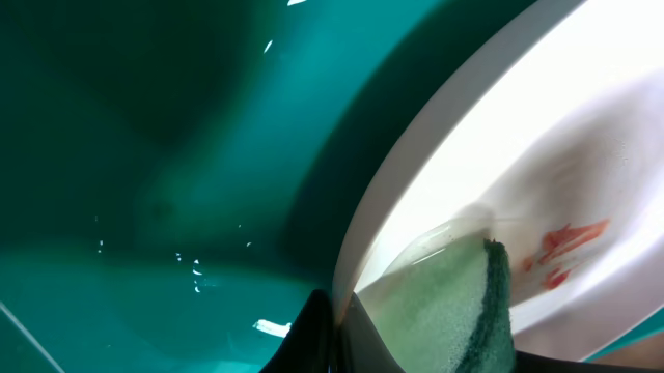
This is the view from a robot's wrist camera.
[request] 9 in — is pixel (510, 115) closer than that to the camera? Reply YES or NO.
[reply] YES
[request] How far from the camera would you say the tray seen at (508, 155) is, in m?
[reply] 0.105
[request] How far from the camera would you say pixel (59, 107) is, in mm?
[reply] 61
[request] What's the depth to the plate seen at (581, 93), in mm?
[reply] 101
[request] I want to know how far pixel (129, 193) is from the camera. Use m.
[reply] 0.073
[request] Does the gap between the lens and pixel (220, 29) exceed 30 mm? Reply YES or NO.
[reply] YES
